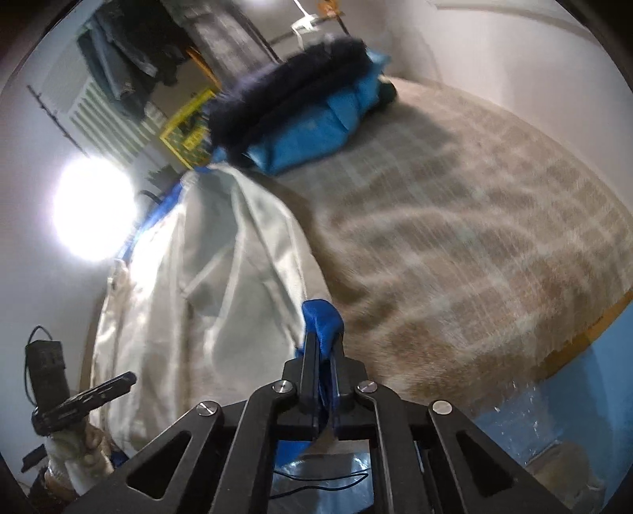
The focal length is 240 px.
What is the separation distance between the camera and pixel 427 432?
6.1 centimetres

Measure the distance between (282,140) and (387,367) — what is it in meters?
0.34

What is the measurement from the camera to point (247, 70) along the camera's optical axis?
27.16 inches

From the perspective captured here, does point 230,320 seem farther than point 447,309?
Yes

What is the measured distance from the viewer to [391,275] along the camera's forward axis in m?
0.18

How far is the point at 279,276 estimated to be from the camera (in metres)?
0.20

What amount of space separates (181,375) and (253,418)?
0.682ft

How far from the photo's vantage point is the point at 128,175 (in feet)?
3.24

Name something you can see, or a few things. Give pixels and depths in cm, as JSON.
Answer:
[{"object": "bed", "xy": [495, 222], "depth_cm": 15.9}, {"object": "dark navy garment", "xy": [285, 91], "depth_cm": 28.0}]

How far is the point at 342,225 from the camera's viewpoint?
0.23 m

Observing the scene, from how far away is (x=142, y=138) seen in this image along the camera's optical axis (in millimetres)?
867

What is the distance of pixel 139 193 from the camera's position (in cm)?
108.6

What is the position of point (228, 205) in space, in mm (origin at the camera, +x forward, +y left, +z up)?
(334, 128, 101)

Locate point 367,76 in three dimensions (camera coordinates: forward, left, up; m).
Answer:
(0.259, -0.073, 0.282)

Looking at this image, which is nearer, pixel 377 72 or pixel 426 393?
pixel 426 393

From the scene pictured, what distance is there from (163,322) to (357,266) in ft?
0.81

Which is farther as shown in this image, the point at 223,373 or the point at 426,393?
the point at 223,373

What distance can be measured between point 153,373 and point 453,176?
397 millimetres
